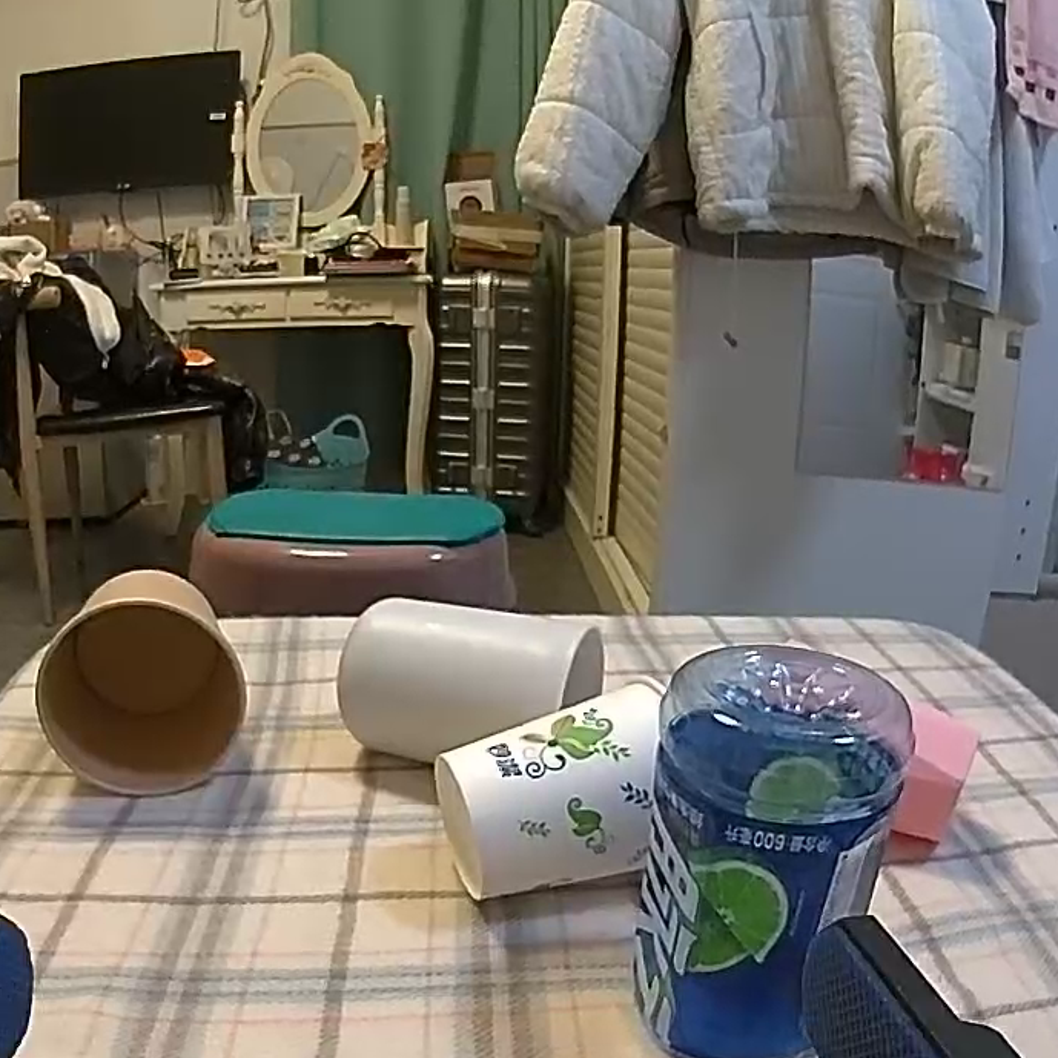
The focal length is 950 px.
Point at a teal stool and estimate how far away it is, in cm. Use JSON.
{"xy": [352, 553], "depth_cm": 89.3}
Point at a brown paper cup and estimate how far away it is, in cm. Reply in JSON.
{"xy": [138, 700], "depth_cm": 44.4}
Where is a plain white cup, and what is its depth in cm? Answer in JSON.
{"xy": [464, 676], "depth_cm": 38.5}
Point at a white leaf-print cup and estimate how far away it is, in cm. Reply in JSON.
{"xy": [552, 813], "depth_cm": 30.4}
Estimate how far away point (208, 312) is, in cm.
236.8
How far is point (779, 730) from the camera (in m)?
0.224
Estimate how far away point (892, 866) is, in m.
0.336
